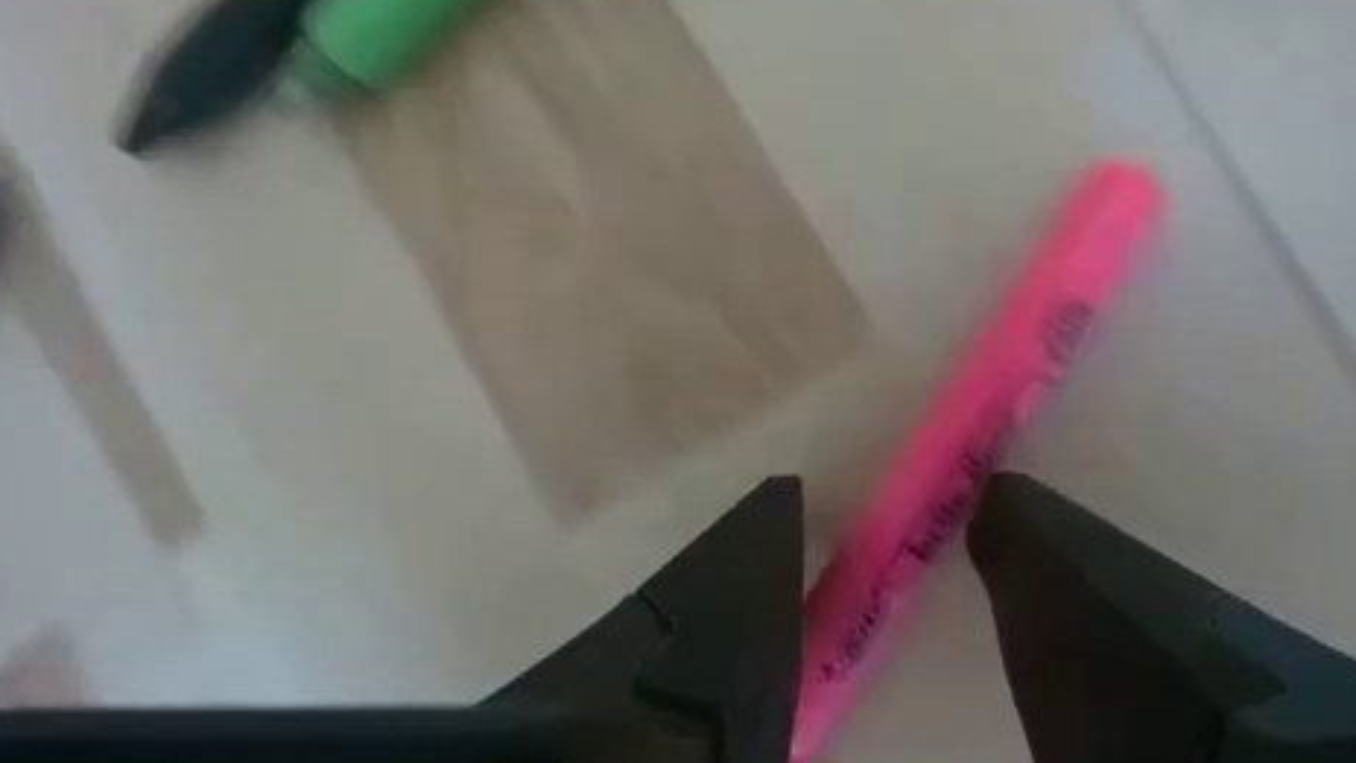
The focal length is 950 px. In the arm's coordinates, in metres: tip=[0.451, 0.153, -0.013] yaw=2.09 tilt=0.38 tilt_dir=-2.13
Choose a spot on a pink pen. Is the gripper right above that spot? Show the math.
Pink pen: at (1000, 419)
Spot straight below the gripper: (903, 512)
Error right in the image ≈ 0.010 m
Error up in the image ≈ 0.012 m
Image right, in the arm's axes = (cos(yaw), sin(yaw)) = (cos(2.09), sin(2.09)) = (-0.496, 0.868)
Image up, in the arm's axes = (-sin(yaw), cos(yaw)) = (-0.868, -0.496)
Move = error right * image right + error up * image up = 0.010 * (-0.496, 0.868) + 0.012 * (-0.868, -0.496) = (-0.015, 0.003) m
New position = tip + move = (0.451, 0.153) + (-0.015, 0.003) = (0.436, 0.156) m
Distance to move = sqrt((-0.015)^2 + 0.003^2) = 0.015 m
Lined up (within 0.02 m)? 0.015 < 0.02, so yes
